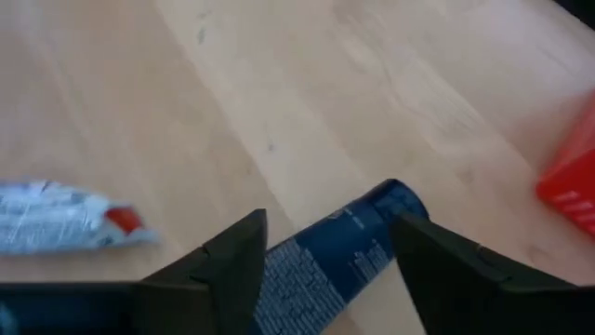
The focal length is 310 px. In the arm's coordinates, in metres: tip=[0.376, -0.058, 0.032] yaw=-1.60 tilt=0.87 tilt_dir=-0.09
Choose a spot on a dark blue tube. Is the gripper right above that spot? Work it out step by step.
Dark blue tube: pixel (339, 256)
Going straight down, the gripper lands at: (324, 233)
Gap right in the image ≈ 0.006 m
Gap up in the image ≈ -0.009 m
Image right, in the arm's axes = (cos(yaw), sin(yaw)) = (cos(-1.60), sin(-1.60)) = (-0.029, -1.000)
Image up, in the arm's axes = (-sin(yaw), cos(yaw)) = (1.000, -0.029)
Move = gap right × image right + gap up × image up = 0.006 × (-0.029, -1.000) + (-0.009) × (1.000, -0.029) = (-0.009, -0.006) m
Goal = tip + move = (0.376, -0.058) + (-0.009, -0.006) = (0.367, -0.064) m
Distance to move = √((-0.009)² + (-0.006)²) = 0.011 m
Lined up (within 0.02 m)? 0.011 < 0.02, so yes
